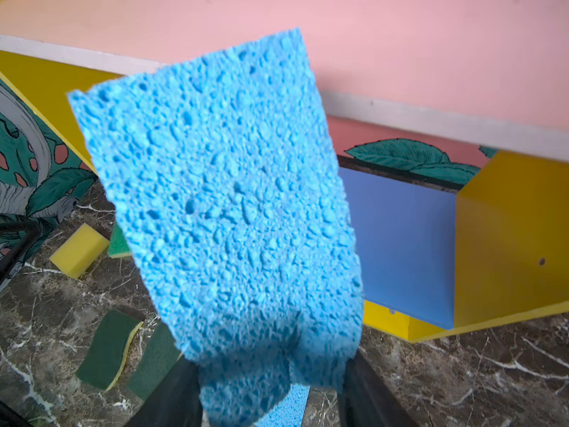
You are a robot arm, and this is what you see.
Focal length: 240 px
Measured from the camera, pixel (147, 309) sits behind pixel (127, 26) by 299 mm.
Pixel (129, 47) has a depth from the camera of 149 mm.
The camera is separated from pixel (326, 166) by 76 mm.
